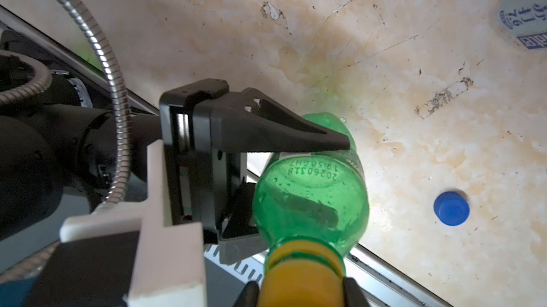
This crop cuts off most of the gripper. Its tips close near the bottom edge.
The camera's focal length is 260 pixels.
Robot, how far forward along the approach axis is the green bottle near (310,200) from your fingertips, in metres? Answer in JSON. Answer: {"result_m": 0.032}
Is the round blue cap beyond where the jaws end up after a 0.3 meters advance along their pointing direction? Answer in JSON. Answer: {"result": false}
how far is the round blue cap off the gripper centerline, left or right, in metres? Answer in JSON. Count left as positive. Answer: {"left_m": -0.158}
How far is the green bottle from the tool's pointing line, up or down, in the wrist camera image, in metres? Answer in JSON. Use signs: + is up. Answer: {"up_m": 0.018}
